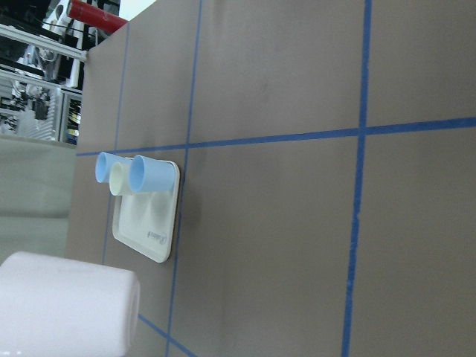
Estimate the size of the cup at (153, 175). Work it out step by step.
Physical size: about 9.6 cm
Edge pixels: (129, 172), (175, 179)
Size in the image = sqrt((175 - 129)^2 + (179 - 172)^2) = 47 px
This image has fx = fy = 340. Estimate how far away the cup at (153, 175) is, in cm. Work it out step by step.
Depth = focal length * physical size / size in the image = 340 * 9.6 / 47 = 69.4 cm
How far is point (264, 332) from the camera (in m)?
0.510
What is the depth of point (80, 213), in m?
1.220
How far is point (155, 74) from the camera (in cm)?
88.0
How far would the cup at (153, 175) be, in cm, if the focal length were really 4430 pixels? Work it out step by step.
Depth = focal length * physical size / size in the image = 4430 * 9.6 / 47 = 904.9 cm
